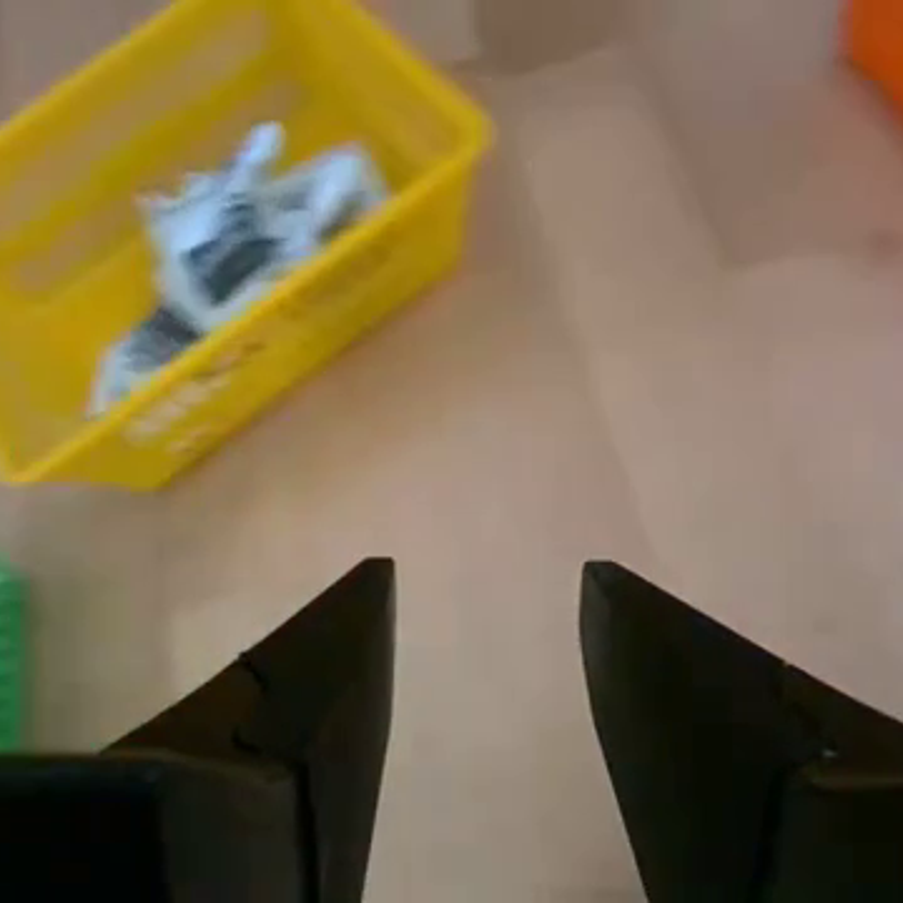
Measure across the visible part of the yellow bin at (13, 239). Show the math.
Actual size: about 11.4 cm
Opposite edges: (79, 73), (300, 377)
Size in pixels = sqrt((300 - 79)^2 + (377 - 73)^2) = 376 px
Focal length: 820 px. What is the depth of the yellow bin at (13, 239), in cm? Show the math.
Depth = focal length * actual size / size in pixels = 820 * 11.4 / 376 = 24.9 cm
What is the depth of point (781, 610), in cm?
20.7
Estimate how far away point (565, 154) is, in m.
0.27
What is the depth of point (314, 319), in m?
0.23
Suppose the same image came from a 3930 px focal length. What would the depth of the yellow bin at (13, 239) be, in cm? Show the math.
Depth = focal length * actual size / size in pixels = 3930 * 11.4 / 376 = 119.2 cm
